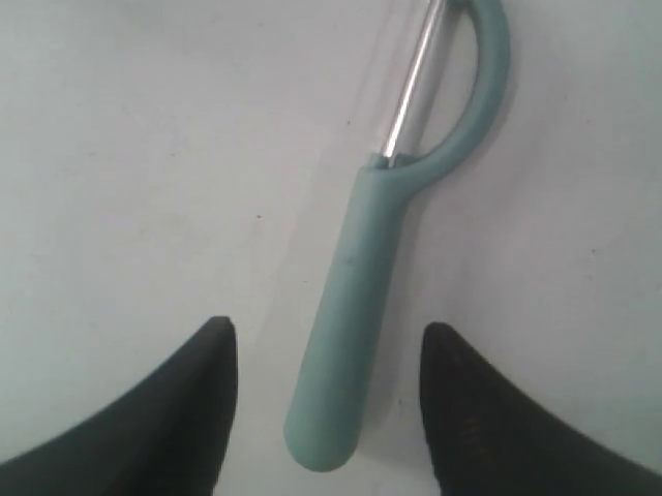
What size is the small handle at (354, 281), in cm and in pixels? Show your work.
True size ≈ 9.5 cm
Opposite edges: (313, 469), (380, 169)
Size in pixels = √((380 − 313)² + (469 − 169)²) = 307 px
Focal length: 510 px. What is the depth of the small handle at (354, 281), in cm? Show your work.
Depth = focal length × true size / size in pixels = 510 × 9.5 / 307 = 15.8 cm
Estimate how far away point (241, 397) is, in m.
0.177
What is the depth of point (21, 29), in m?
0.154
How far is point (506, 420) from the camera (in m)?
0.078
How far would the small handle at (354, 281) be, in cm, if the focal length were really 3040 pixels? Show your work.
Depth = focal length × true size / size in pixels = 3040 × 9.5 / 307 = 94.1 cm
